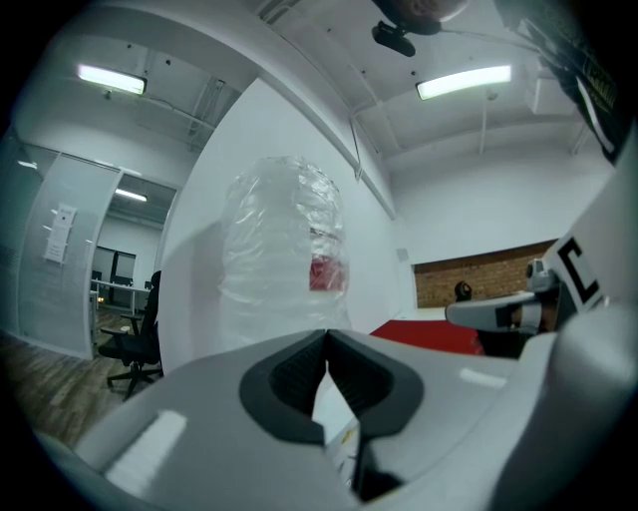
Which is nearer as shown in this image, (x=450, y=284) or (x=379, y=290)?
(x=379, y=290)

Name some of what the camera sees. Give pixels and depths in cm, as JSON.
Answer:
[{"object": "bottle", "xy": [283, 250], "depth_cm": 21.1}]

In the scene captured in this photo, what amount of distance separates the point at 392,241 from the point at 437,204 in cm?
90.8

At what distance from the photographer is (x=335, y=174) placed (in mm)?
881

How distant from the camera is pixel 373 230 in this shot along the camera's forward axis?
1.259 metres

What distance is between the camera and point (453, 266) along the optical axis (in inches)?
65.91

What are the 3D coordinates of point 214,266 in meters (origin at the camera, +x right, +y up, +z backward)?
(-0.263, -0.028, -0.328)

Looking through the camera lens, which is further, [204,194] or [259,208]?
[204,194]

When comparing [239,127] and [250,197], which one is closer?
[250,197]

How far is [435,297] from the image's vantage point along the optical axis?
1.749 meters

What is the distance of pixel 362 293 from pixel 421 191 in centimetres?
197.4

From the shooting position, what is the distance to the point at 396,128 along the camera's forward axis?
1.500 meters

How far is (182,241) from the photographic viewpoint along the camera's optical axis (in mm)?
276

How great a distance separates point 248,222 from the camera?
0.218 metres

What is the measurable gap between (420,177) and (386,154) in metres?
0.634

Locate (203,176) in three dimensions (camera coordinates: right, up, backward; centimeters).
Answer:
(-31.7, 21.6, -31.9)

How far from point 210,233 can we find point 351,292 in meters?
0.715

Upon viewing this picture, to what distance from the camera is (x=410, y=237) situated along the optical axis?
75.53 inches
